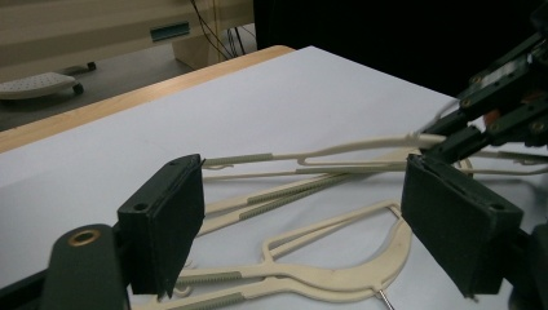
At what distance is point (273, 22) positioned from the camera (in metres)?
1.383

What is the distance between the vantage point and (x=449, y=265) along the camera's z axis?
7.7 centimetres

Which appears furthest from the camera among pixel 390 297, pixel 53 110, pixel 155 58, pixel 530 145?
pixel 155 58

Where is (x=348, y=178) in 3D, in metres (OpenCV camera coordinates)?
(0.086, 0.028, 0.328)

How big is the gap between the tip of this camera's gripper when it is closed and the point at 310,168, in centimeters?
22.4

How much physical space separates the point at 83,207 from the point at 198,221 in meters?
0.262

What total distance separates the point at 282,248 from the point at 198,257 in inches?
2.96

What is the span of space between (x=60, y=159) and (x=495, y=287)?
419 millimetres

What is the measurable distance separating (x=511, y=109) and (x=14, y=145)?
1.859ft

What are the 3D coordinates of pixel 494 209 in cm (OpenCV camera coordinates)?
(5.0, 1.2, 6.3)

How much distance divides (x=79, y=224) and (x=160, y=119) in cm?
18.7

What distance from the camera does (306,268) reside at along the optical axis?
0.789ft

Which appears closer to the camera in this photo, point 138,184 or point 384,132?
point 138,184

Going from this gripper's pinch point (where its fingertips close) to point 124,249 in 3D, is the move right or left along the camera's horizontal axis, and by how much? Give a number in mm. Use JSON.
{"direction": "left", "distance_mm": 43}

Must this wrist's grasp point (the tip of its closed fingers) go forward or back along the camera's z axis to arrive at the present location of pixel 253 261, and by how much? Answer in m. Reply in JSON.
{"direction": "forward", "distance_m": 0.134}

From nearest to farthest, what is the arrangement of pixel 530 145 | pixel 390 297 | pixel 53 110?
pixel 530 145, pixel 390 297, pixel 53 110

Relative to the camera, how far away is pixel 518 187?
0.322 meters

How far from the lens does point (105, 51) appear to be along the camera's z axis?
128.3 centimetres

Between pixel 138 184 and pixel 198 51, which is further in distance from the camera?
pixel 198 51

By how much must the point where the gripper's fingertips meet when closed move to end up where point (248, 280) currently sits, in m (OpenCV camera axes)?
(-0.031, 0.098, 0.120)

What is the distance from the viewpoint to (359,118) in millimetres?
428

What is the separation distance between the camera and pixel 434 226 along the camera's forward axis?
0.083m

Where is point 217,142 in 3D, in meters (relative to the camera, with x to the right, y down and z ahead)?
(-0.075, -0.017, 0.374)

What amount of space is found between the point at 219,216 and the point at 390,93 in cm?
37.3

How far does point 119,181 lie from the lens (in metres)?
0.317

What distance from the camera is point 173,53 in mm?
2052

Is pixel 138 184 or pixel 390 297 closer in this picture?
pixel 390 297
